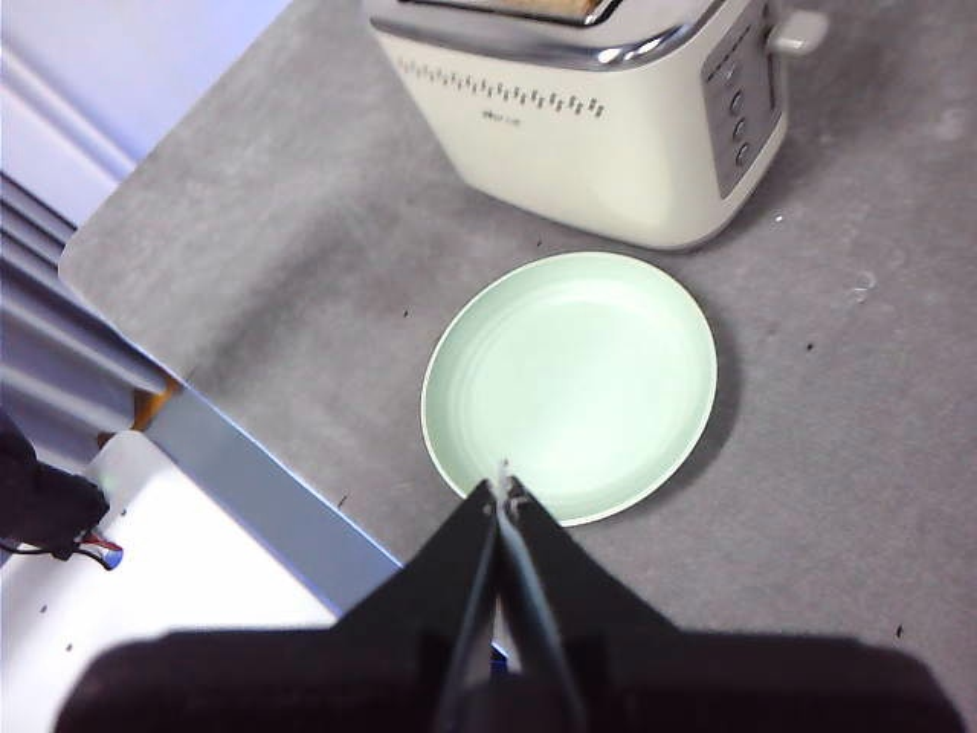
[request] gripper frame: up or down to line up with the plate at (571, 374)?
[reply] Shift down.
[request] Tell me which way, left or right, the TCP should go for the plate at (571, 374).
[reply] Easy: right.
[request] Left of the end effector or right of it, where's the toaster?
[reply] Right for the toaster.
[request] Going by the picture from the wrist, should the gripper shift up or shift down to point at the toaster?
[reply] Direction: up.
